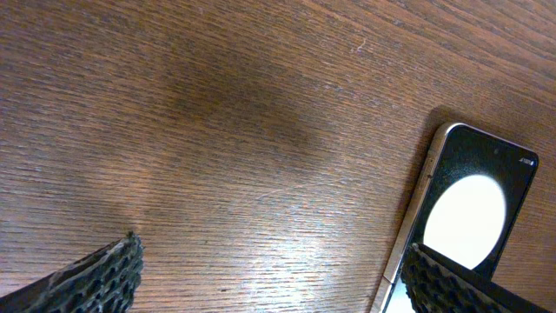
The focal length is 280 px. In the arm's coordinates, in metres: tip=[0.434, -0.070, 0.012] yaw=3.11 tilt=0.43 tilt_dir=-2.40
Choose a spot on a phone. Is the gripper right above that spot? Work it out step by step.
Phone: at (479, 169)
Going straight down, the gripper lands at: (259, 232)
Error right in the image ≈ 0.112 m
Error up in the image ≈ 0.022 m
Image right, in the arm's axes = (cos(yaw), sin(yaw)) = (cos(3.11), sin(3.11)) = (-1.000, 0.032)
Image up, in the arm's axes = (-sin(yaw), cos(yaw)) = (-0.032, -1.000)
Move = error right × image right + error up × image up = 0.112 × (-1.000, 0.032) + 0.022 × (-0.032, -1.000) = (-0.113, -0.018) m
Goal = tip + move = (0.434, -0.070) + (-0.113, -0.018) = (0.321, -0.088) m
Distance to move = √((-0.113)² + (-0.018)²) = 0.114 m
Lined up (within 0.02 m)? 0.114 ≥ 0.02, so no
